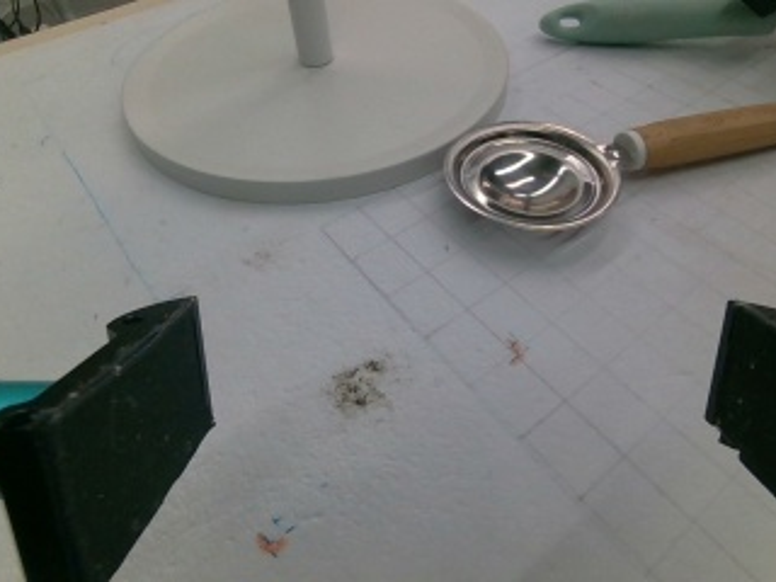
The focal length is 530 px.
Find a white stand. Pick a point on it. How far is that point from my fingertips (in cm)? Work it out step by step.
Where the fingertips would meet: at (449, 325), depth ≈ 11.4 cm
White stand: at (267, 129), depth ≈ 25.2 cm
Ahead = object depth - fingertip depth = 25.2 - 11.4 = 13.8 cm
Right of the fingertips ≈ -7.5 cm
Down from the fingertips ≈ -8.5 cm
Total distance = √(ahead² + right² + down²) = √(13.8² + (-7.5)² + (-8.5)²) = 17.9 cm
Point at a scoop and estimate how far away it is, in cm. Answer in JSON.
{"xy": [532, 175], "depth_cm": 22.3}
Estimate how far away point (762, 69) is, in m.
0.292
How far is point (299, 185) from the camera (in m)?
0.228
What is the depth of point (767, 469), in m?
0.085
